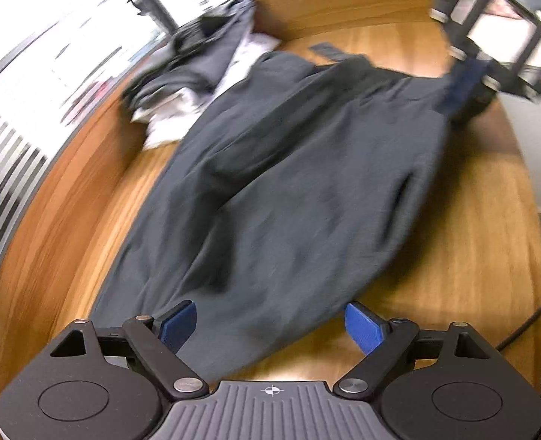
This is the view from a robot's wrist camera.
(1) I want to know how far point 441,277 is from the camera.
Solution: 0.170 m
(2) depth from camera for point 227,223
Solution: 0.248 m
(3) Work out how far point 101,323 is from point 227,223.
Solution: 0.206 m
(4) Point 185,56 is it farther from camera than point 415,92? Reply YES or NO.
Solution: YES
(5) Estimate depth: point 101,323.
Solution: 0.278 m
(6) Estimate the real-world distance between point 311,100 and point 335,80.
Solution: 0.038 m
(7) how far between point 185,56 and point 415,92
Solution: 0.321 m
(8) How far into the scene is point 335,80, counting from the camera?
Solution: 0.268 m
